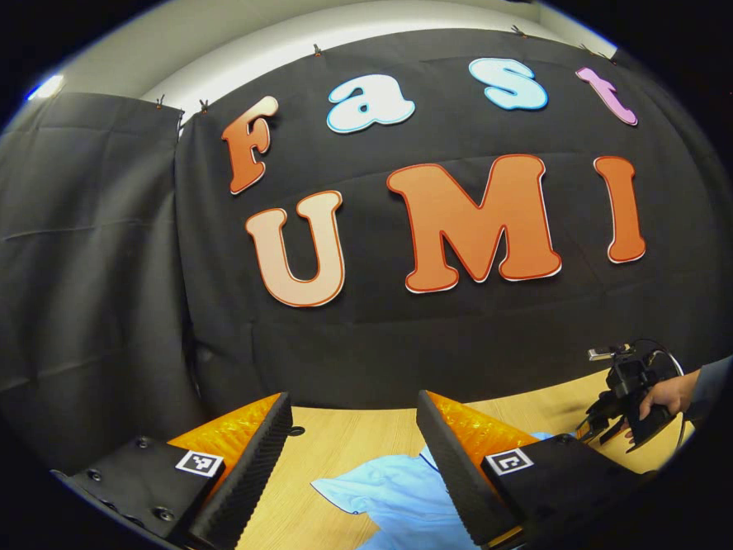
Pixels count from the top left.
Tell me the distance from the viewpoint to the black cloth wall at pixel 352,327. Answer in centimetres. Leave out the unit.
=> 66.9
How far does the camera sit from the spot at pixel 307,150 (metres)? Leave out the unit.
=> 0.628
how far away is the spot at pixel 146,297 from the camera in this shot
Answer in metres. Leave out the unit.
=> 0.583
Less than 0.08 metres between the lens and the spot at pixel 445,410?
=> No
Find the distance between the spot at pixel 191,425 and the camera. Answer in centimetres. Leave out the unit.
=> 55.8
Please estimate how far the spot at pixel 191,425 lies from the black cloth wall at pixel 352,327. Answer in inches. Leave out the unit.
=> 25.3
